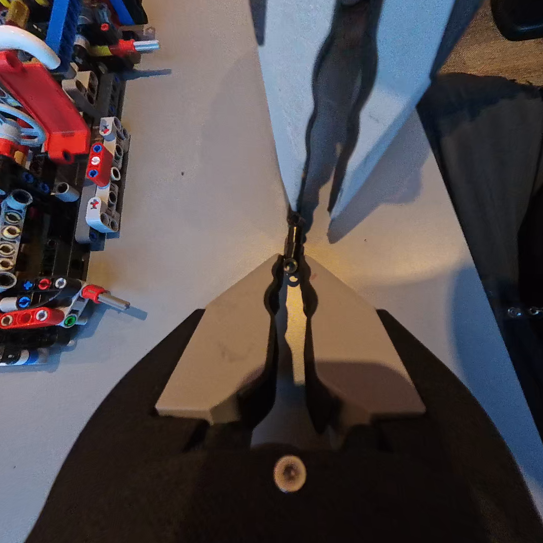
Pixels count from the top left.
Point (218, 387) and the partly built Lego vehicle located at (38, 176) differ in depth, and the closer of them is point (218, 387).
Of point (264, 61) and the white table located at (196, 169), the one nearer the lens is point (264, 61).
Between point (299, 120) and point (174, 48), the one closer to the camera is point (299, 120).
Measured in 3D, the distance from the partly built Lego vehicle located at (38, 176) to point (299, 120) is 14cm.
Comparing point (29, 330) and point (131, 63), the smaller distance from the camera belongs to point (29, 330).
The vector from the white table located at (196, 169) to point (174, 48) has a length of 10cm.
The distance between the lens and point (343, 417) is 6cm.
